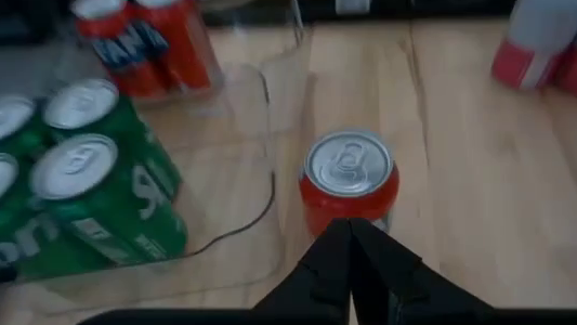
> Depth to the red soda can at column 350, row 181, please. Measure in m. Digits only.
0.205
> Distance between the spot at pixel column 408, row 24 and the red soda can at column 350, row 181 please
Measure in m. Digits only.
0.407
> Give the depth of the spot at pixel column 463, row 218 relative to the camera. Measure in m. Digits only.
0.308
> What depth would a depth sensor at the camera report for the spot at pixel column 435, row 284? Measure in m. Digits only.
0.062
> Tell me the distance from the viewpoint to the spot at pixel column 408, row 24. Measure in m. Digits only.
0.518
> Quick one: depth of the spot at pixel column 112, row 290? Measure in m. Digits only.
0.316
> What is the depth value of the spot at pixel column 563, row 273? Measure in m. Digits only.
0.265
